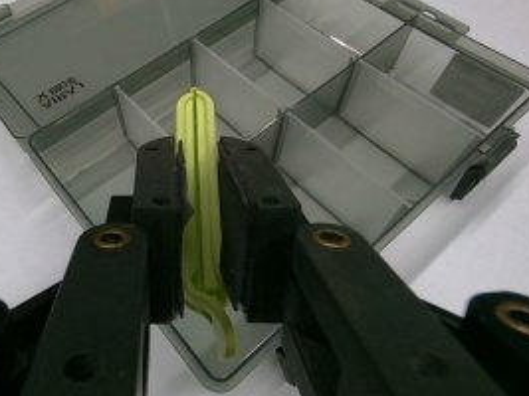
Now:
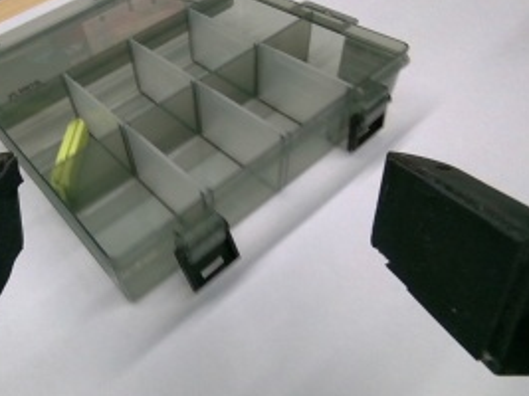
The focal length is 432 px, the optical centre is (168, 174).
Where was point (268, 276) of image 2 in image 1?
hidden
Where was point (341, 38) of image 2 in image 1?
[450, 52]
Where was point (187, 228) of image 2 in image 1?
hidden
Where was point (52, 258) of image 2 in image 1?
hidden
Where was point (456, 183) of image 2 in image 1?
on the gripper
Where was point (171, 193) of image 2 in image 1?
hidden
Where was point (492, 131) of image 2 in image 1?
out of view
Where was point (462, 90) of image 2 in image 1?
out of view
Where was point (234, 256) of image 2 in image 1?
hidden
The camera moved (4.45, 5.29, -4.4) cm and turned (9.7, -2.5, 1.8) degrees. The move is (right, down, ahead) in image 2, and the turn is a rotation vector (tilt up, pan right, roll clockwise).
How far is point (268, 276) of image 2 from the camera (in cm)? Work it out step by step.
Match in image 1: hidden, so can't triangulate
Depth ~ 19.6 cm
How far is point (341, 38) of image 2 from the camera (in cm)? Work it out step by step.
Match in image 1: (450, 52)
Lens distortion: small
Corrected for the turn = (450, 52) rotated by (-9.7, 2.5, -1.8) degrees = (464, 117)
Shift in x = 464 - 341 = 123 px
Pixels from centre = 464 - 168 = 296 px
Depth = (focal length * move right - pixels from centre * move ahead) / shift = (432 * 4.45 - 296 * (-4.4)) / 123 = (1922.4 - (-1302.4)) / 123 = 3224.8 / 123 = 26.2 cm
